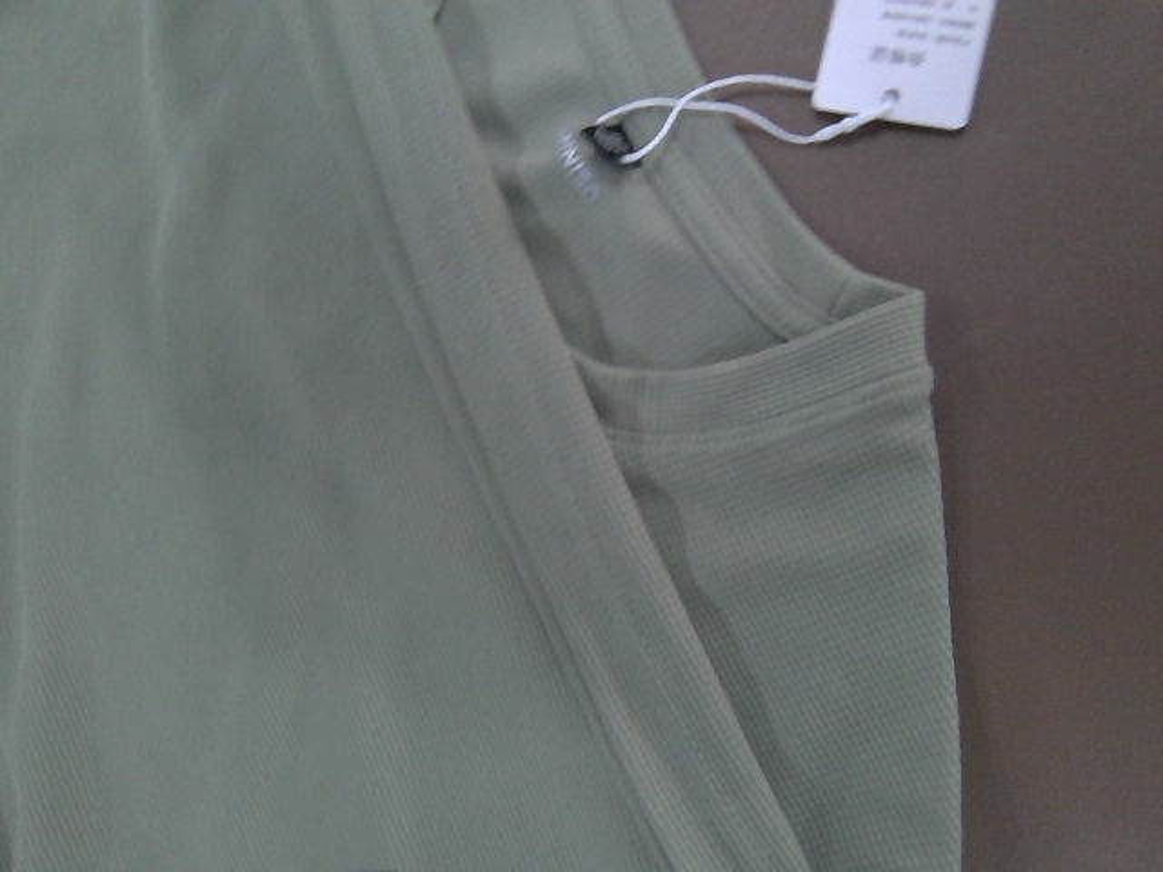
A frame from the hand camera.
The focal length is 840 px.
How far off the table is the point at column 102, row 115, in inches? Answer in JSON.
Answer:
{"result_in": 0.0}
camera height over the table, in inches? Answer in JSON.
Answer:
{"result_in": 9.3}
